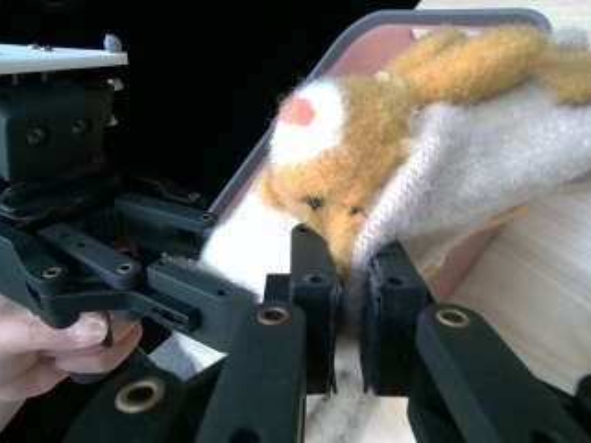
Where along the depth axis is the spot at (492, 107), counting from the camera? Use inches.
Maybe 3.7 inches.

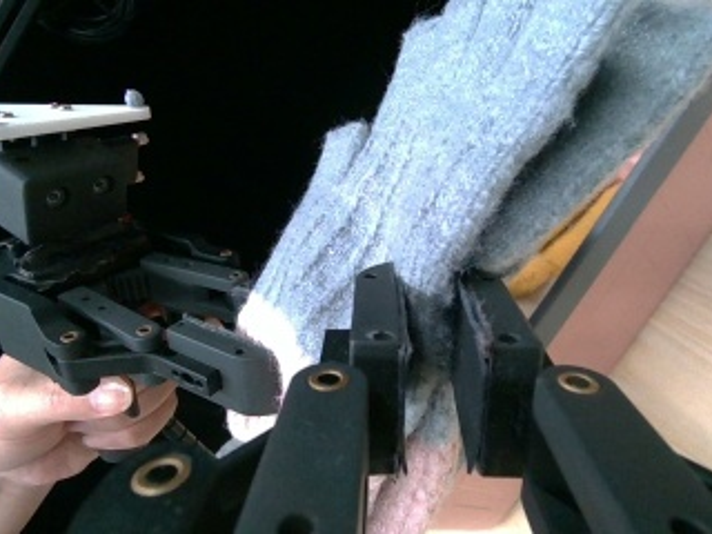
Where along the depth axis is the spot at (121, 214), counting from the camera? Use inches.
Maybe 8.7 inches.

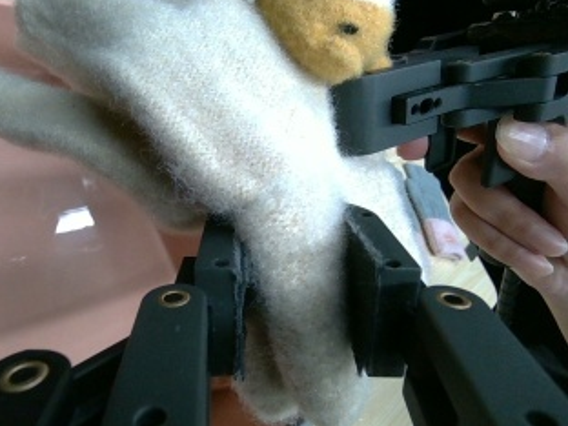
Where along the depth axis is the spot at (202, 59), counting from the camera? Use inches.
Maybe 3.7 inches.

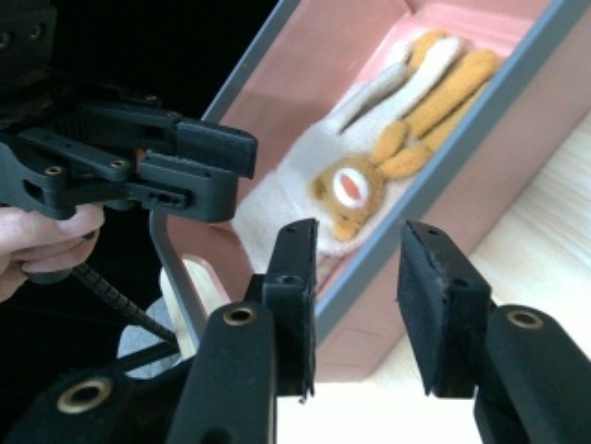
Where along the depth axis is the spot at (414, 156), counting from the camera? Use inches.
Maybe 9.1 inches.

